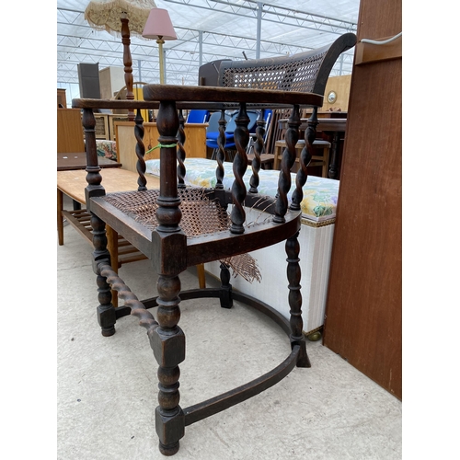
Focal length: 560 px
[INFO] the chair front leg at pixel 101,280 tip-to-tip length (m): 0.384
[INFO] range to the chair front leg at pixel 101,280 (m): 1.766
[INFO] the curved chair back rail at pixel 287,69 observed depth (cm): 157.7
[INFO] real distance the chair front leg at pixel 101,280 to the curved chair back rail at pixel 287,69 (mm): 853
